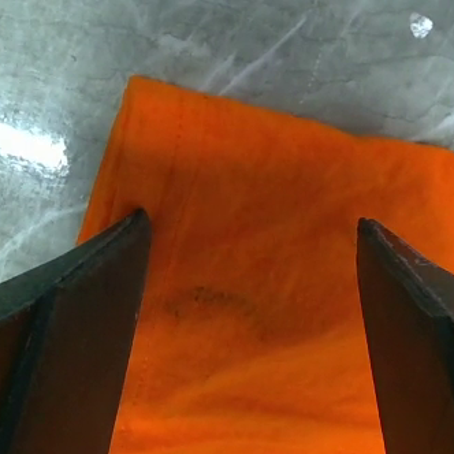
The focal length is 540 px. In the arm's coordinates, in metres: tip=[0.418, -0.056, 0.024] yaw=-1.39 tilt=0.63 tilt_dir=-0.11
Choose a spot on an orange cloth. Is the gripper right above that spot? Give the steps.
Orange cloth: at (249, 393)
Spot straight below the gripper: (247, 217)
Gap right in the image ≈ 0.000 m
Gap up in the image ≈ -0.063 m
Image right, in the arm's axes = (cos(yaw), sin(yaw)) = (cos(-1.39), sin(-1.39)) = (0.180, -0.984)
Image up, in the arm's axes = (-sin(yaw), cos(yaw)) = (0.984, 0.180)
Move = gap right * image right + gap up * image up = 0.000 * (0.180, -0.984) + (-0.063) * (0.984, 0.180) = (-0.062, -0.011) m
Goal = tip + move = (0.418, -0.056) + (-0.062, -0.011) = (0.356, -0.067) m
Distance to move = sqrt((-0.062)^2 + (-0.011)^2) = 0.063 m
Lined up (within 0.02 m)? 0.063 >= 0.02, so no
